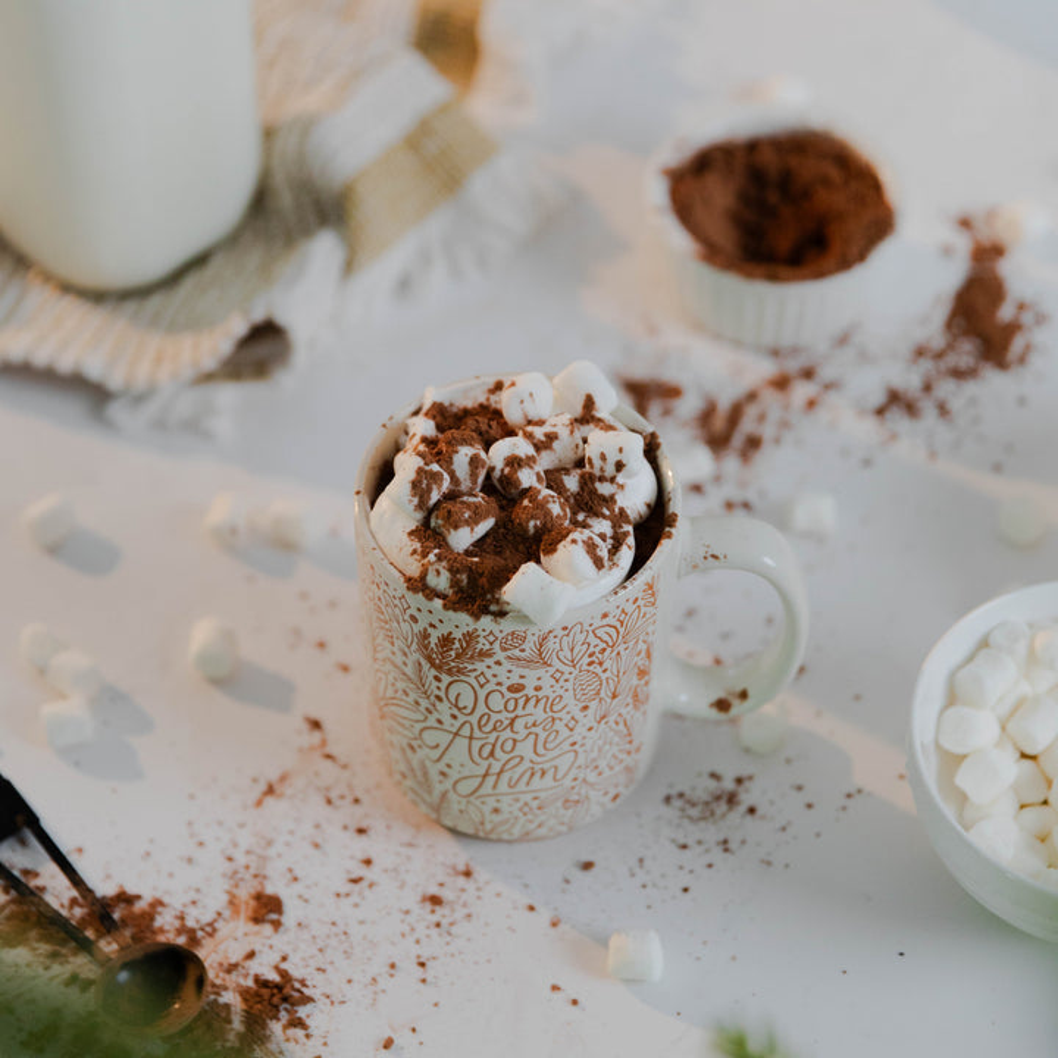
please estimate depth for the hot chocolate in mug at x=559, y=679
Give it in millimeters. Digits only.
537
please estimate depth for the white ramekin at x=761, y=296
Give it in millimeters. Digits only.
704
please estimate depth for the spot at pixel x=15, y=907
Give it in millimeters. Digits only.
577
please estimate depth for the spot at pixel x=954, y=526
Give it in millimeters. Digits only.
673
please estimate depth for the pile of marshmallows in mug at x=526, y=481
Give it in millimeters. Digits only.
539
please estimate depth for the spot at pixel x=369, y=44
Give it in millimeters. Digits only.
753
